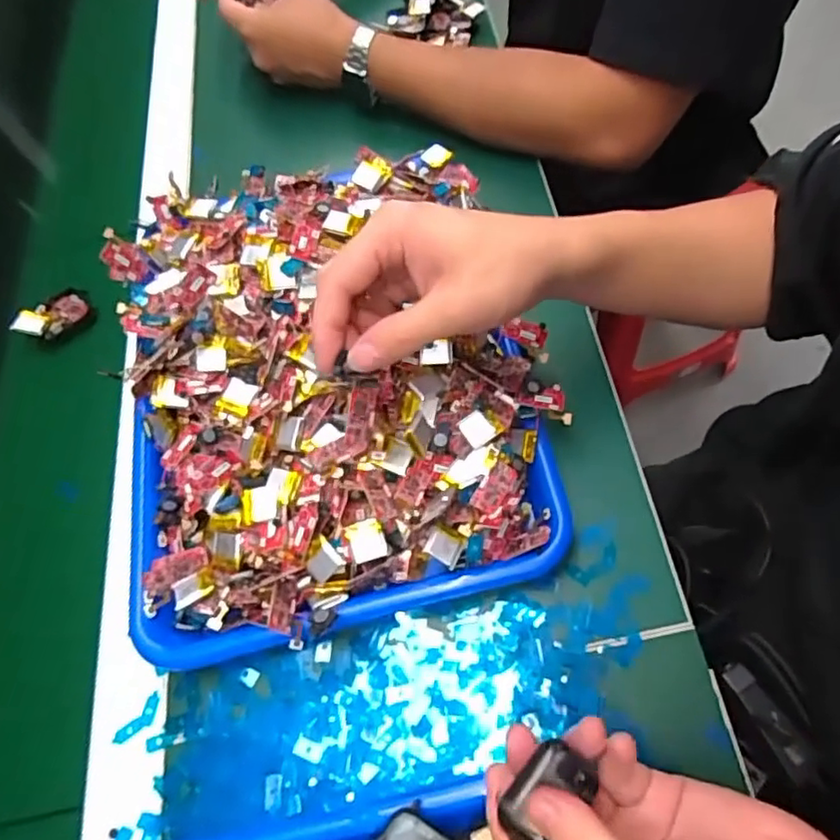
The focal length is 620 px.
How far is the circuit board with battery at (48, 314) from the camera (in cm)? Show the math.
Endpoints: (12, 332), (89, 298)
True size ≈ 6.4 cm
Size in pixels = √((89 - 12)² + (332 - 298)²) = 84 px
Distance = focal length · true size / size in pixels = 620 · 6.4 / 84 = 47.2 cm
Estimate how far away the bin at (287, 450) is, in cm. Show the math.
Endpoints: (363, 146), (360, 622)
True size ≈ 30.7 cm
Size in pixels = √((363 - 360)² + (622 - 146)²) = 476 px
Distance = focal length · true size / size in pixels = 620 · 30.7 / 476 = 40.0 cm
